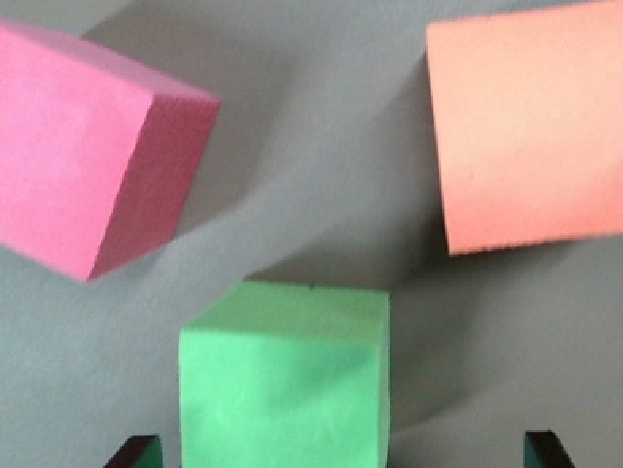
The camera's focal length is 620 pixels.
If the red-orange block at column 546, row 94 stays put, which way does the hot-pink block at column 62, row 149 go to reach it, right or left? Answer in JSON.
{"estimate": "right"}
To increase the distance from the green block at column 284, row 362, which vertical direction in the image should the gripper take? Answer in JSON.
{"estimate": "down"}
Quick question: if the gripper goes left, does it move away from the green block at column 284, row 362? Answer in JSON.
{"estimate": false}
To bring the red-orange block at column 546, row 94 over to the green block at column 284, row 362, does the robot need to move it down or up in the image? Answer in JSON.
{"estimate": "down"}
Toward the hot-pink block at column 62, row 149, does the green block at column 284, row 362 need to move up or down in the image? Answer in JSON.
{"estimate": "up"}
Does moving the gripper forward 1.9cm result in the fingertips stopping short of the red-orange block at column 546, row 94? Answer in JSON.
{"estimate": false}
